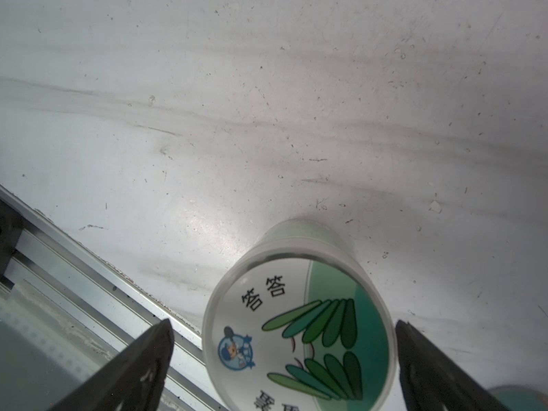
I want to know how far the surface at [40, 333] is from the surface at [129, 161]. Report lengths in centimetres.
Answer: I'd say 18.2 cm.
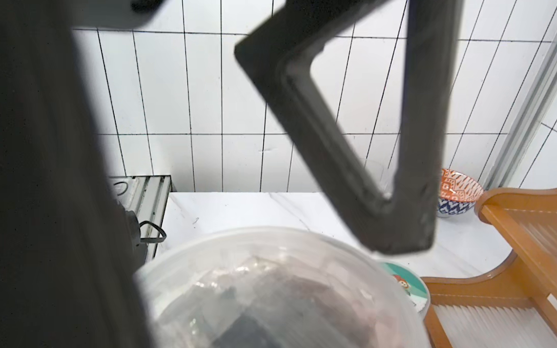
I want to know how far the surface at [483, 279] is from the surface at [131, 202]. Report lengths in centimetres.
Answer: I'd say 57.8 cm.
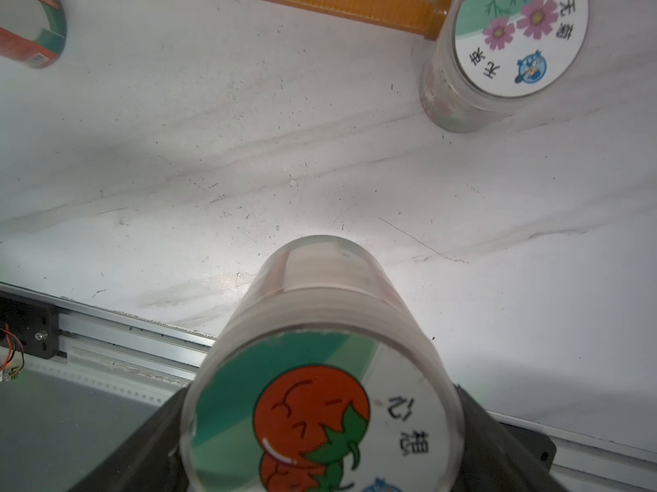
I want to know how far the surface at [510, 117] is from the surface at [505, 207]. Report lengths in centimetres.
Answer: I'd say 7.7 cm.
